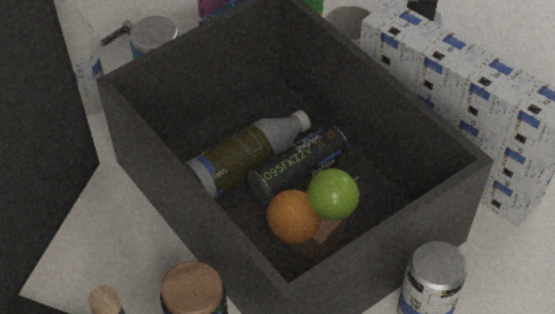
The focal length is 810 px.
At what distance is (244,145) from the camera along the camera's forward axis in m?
1.110

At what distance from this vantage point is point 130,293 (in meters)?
1.038

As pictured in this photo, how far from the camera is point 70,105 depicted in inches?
37.41

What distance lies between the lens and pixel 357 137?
3.828ft

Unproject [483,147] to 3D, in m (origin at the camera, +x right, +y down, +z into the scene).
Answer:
(0.259, -0.010, 1.057)

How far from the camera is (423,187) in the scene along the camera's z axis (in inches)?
42.82

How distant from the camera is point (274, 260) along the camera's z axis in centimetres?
106.7

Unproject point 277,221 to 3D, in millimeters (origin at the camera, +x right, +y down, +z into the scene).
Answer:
(0, 78, 984)

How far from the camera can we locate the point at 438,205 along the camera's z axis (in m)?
0.942

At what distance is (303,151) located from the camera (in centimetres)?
105.1

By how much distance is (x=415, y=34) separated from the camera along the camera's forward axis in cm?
105.3

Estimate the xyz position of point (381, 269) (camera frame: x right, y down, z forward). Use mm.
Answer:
(122, 133, 963)
